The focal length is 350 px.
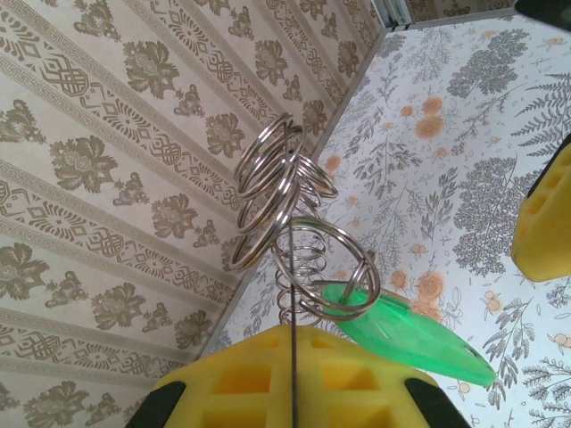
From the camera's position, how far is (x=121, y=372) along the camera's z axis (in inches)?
19.45

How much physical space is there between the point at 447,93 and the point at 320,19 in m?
0.251

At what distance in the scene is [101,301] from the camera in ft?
1.480

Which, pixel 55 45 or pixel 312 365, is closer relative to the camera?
pixel 312 365

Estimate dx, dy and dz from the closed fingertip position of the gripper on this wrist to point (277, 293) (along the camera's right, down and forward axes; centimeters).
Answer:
(-1.9, 8.6, 43.5)

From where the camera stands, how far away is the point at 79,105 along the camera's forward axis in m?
0.385

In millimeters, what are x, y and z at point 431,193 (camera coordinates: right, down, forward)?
(190, -28, 462)

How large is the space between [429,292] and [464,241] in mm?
74

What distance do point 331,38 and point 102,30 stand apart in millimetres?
390

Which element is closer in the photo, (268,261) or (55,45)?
(55,45)

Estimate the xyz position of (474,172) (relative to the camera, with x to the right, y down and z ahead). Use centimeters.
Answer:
(23.8, -5.4, 44.2)

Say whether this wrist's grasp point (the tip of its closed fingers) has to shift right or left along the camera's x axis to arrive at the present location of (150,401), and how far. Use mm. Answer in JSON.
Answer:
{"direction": "left", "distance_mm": 26}

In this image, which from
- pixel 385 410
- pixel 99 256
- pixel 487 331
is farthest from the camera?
pixel 99 256

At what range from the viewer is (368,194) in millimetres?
517

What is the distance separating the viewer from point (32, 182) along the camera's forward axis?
0.372 meters

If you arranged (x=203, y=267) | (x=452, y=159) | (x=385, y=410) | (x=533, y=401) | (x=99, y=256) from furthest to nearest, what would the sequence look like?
(x=203, y=267) > (x=452, y=159) > (x=99, y=256) > (x=533, y=401) > (x=385, y=410)

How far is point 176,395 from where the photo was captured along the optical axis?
0.198 ft

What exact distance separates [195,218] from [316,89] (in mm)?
317

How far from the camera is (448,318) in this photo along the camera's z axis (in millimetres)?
381

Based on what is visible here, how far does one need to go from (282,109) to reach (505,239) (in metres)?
0.382

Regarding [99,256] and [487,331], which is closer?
[487,331]

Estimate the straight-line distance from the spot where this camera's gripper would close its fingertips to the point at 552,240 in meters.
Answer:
0.118

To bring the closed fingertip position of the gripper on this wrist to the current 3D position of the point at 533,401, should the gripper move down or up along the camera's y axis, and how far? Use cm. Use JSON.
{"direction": "down", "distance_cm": 13.4}

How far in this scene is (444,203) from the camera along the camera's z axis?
17.53 inches

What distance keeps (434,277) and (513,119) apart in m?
0.232

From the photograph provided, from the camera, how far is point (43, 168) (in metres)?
0.376

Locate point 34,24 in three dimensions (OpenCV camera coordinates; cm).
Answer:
(-25.3, -18.9, 34.3)
